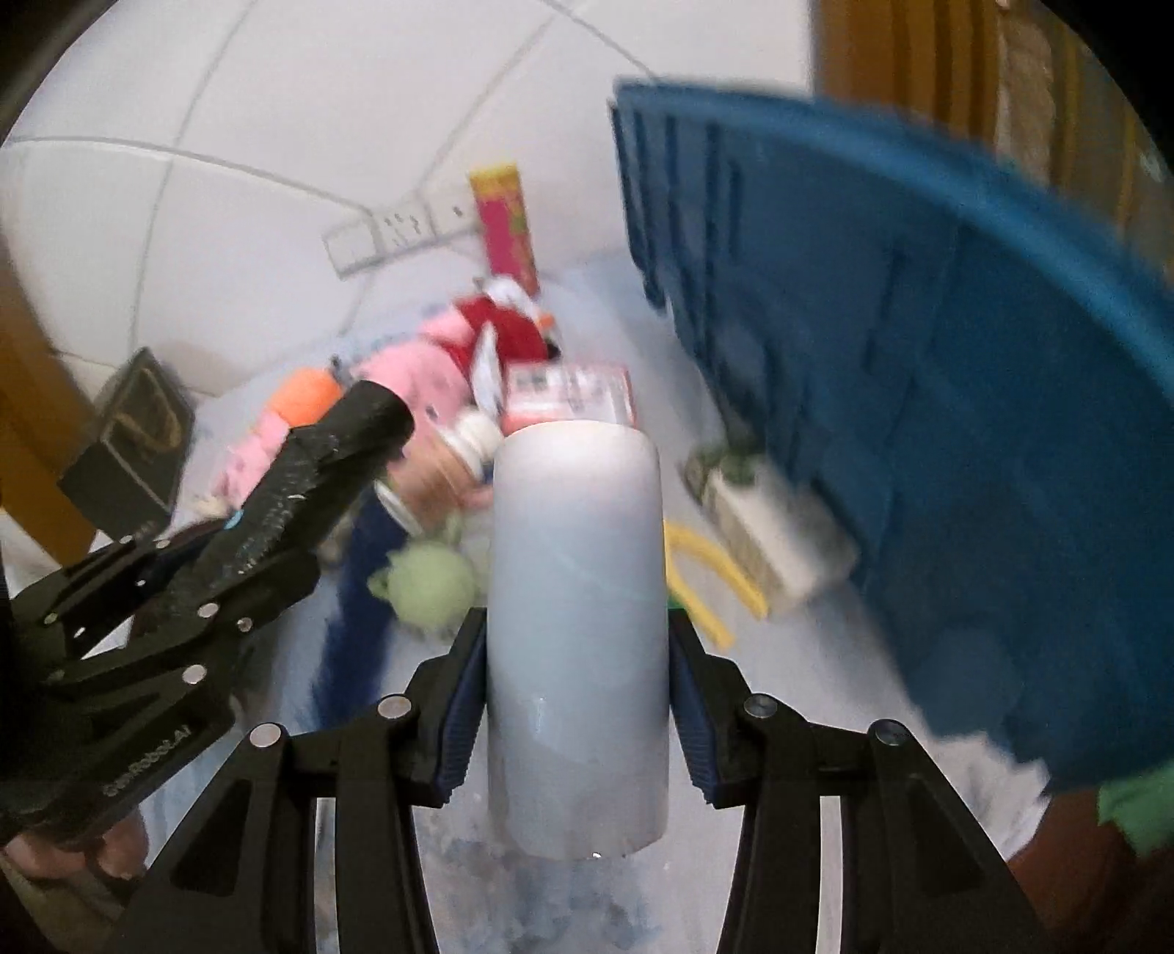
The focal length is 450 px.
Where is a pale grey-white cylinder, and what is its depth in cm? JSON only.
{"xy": [578, 646], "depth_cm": 9.3}
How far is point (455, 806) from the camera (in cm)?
24.3
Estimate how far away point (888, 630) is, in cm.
20.4
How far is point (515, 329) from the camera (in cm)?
41.2
